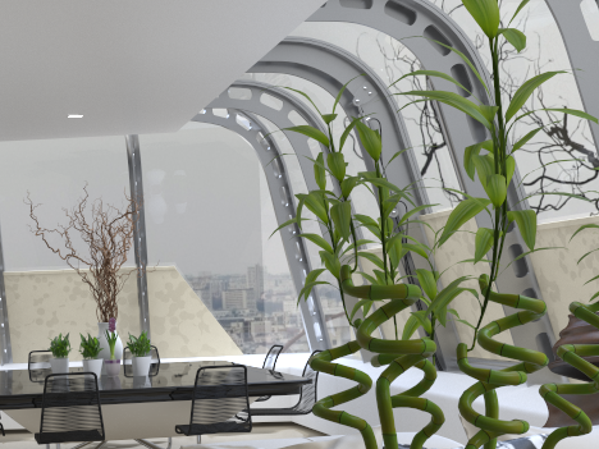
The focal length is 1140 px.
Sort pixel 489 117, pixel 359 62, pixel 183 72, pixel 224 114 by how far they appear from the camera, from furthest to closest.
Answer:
pixel 224 114 → pixel 359 62 → pixel 183 72 → pixel 489 117

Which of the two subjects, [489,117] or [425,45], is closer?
[489,117]

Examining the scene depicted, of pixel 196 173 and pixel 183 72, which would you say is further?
pixel 196 173

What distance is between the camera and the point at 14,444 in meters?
10.7

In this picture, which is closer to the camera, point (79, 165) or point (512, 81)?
point (512, 81)

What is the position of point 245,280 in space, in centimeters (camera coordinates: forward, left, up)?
(1211, 58, -60)

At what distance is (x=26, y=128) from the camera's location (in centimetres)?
980

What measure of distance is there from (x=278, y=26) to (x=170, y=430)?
328 cm

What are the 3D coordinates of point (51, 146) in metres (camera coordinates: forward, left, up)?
(11.59, 2.54, 0.81)

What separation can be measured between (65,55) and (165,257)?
5.15m

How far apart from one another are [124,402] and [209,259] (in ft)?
14.6

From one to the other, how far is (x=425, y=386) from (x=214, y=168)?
9.99 metres

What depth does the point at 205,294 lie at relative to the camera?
12.1 meters

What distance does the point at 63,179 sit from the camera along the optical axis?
1177 centimetres

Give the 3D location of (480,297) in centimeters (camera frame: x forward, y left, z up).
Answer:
(824, -127, -52)

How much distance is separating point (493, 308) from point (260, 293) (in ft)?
14.5

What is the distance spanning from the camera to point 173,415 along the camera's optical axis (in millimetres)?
8191

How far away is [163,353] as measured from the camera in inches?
480

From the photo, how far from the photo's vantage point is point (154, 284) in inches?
472

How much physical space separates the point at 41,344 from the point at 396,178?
510 cm

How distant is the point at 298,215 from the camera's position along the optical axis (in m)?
1.68

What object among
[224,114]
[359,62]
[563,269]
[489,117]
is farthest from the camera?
[224,114]

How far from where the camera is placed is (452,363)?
347 inches
